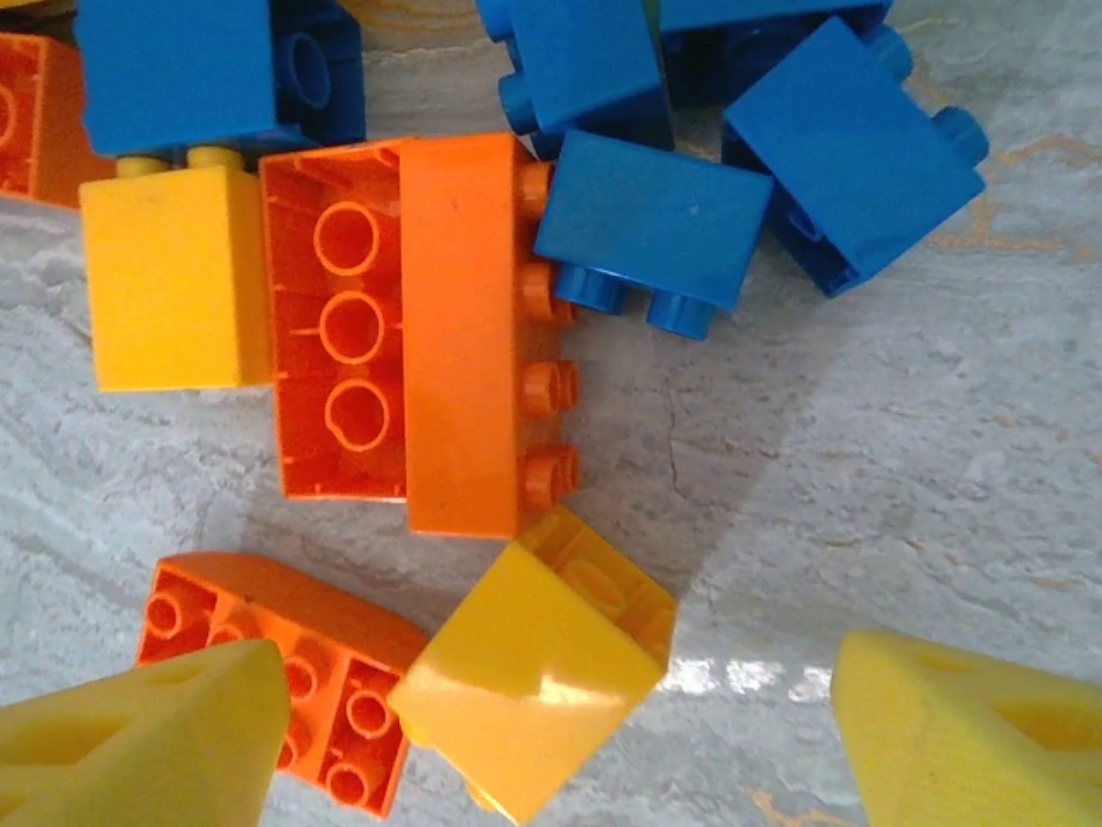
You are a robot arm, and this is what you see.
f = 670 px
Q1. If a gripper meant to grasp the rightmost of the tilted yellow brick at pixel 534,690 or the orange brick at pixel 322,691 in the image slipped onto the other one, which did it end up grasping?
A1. The orange brick

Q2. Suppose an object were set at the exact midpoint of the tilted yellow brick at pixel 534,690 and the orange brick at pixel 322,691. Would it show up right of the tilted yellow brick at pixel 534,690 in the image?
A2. No

